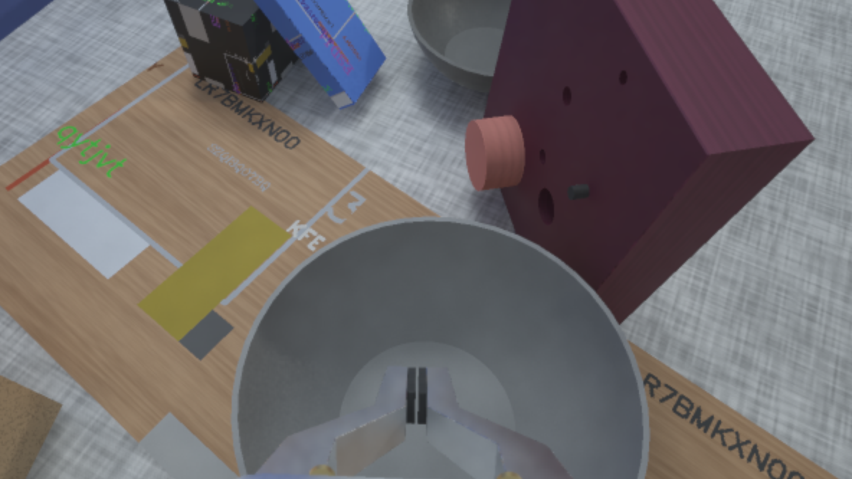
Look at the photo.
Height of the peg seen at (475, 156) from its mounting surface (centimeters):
2.2 centimetres
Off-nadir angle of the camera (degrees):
33 deg
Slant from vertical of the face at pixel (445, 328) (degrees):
48 deg
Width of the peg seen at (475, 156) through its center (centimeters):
4.0 centimetres
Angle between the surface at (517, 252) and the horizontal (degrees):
85 deg
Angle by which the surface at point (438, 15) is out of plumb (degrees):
39 deg
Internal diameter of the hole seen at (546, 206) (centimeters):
1.9 centimetres
